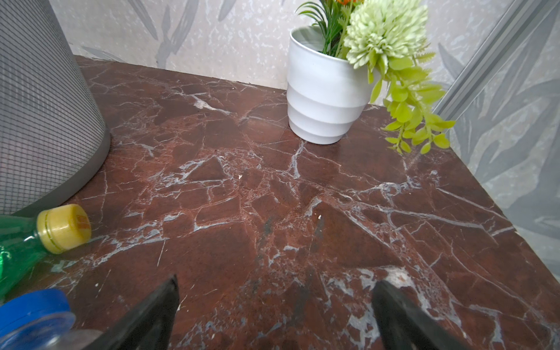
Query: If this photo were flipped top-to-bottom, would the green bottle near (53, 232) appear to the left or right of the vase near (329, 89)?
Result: left
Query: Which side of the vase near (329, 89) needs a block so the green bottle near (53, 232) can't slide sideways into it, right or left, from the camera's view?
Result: left
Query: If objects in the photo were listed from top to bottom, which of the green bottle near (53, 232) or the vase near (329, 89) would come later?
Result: the green bottle
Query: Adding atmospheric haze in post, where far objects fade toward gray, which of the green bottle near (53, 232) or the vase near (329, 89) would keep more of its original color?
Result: the green bottle
